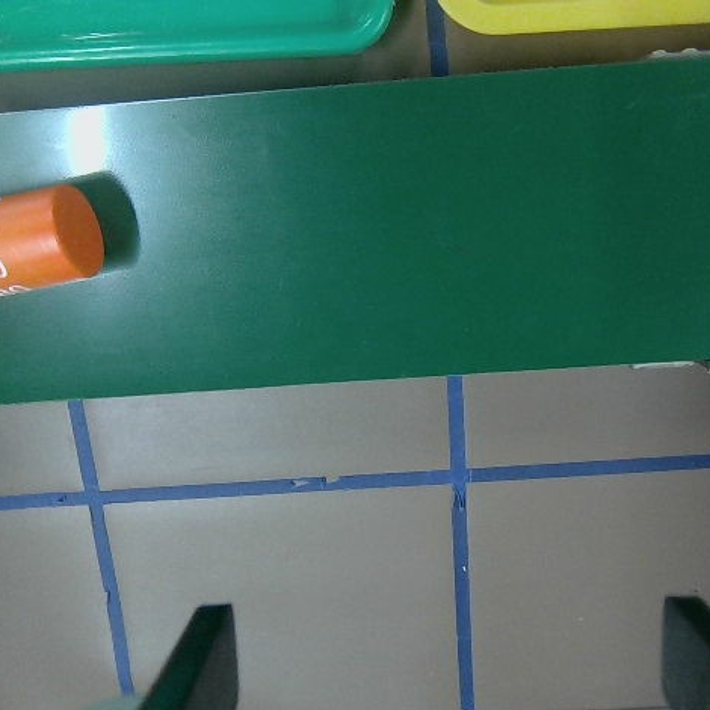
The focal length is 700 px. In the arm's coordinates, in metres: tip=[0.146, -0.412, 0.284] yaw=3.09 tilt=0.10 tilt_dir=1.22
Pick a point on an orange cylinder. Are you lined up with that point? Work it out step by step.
Orange cylinder: at (18, 242)
Spot straight below the gripper: (426, 368)
Offset right in the image ≈ -0.195 m
Offset up in the image ≈ 0.085 m
Image right, in the arm's axes = (cos(yaw), sin(yaw)) = (cos(3.09), sin(3.09)) = (-0.999, 0.052)
Image up, in the arm's axes = (-sin(yaw), cos(yaw)) = (-0.052, -0.999)
Move = offset right × image right + offset up × image up = -0.195 × (-0.999, 0.052) + 0.085 × (-0.052, -0.999) = (0.190, -0.095) m
Target = tip + move = (0.146, -0.412) + (0.190, -0.095) = (0.336, -0.507) m
Length of the move = √(0.190² + (-0.095)²) = 0.212 m
Lined up (within 0.02 m)? 0.212 ≥ 0.02, so no
